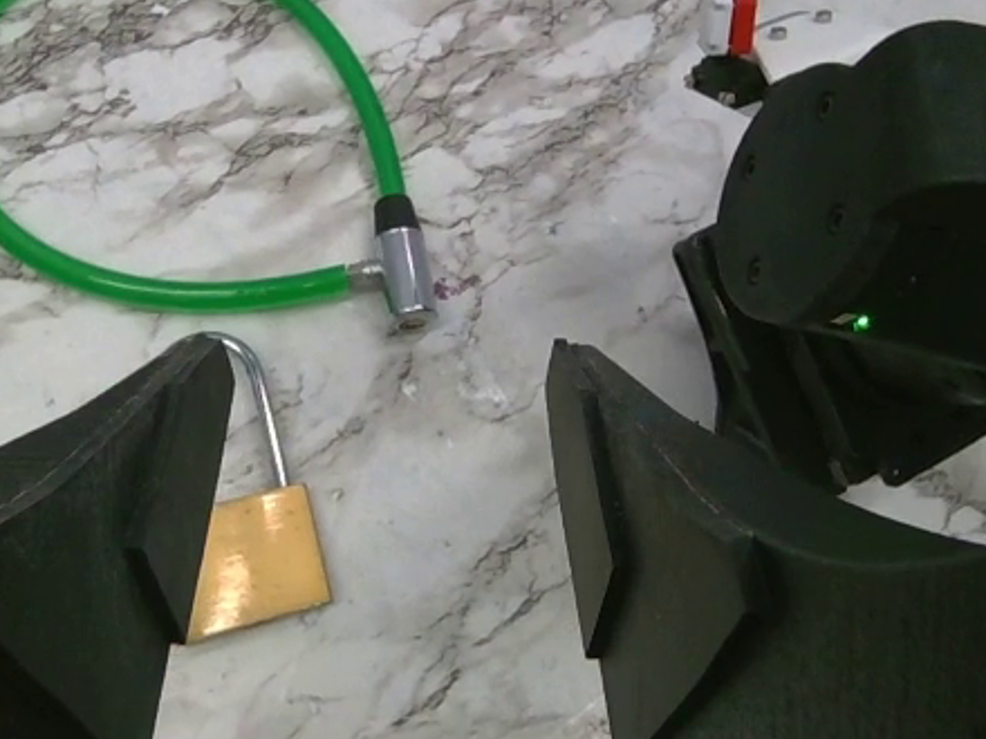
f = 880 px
**Need the left-right offset of the brass padlock at (258, 558) wrt the fingertips.**
That's 5.5 cm left.

